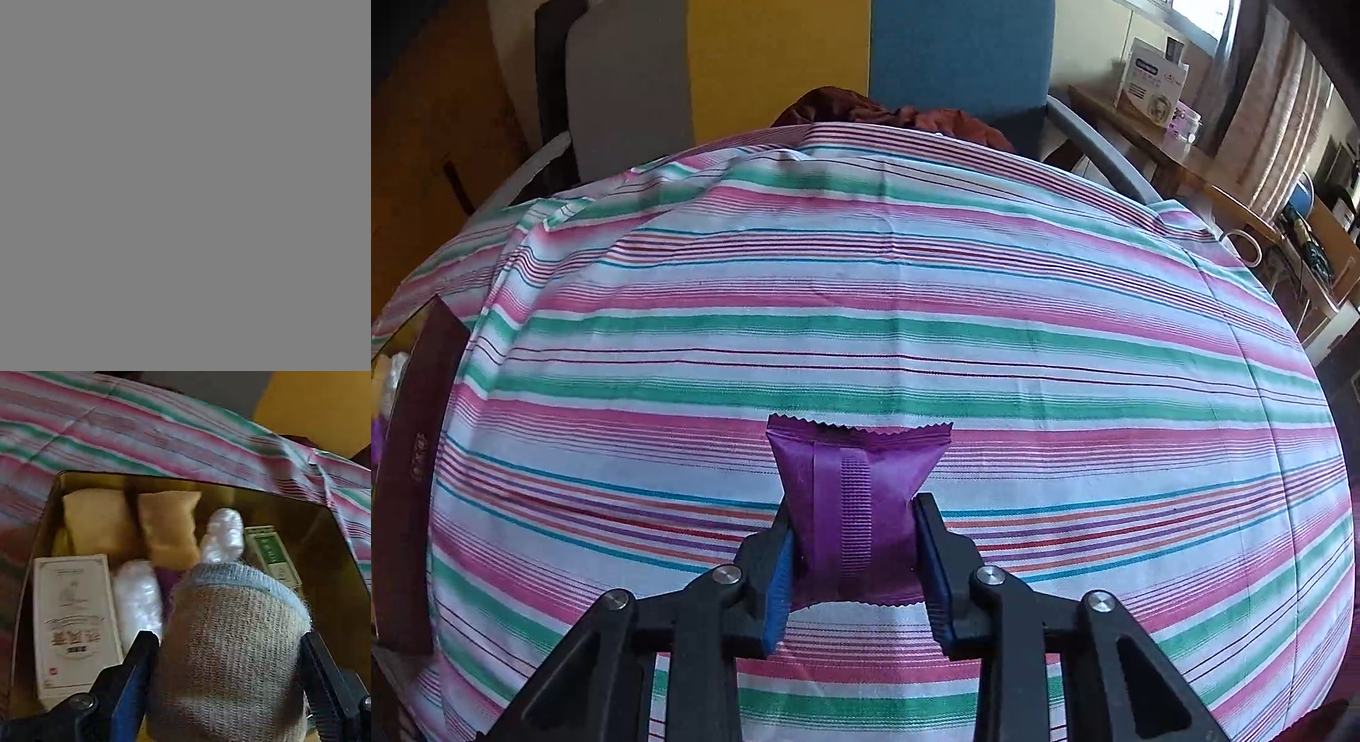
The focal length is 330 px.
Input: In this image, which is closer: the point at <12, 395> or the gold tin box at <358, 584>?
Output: gold tin box at <358, 584>
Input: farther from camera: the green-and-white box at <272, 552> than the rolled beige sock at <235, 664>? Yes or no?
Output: Yes
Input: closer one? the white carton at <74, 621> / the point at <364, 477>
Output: white carton at <74, 621>
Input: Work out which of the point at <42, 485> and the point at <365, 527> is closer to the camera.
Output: point at <42, 485>
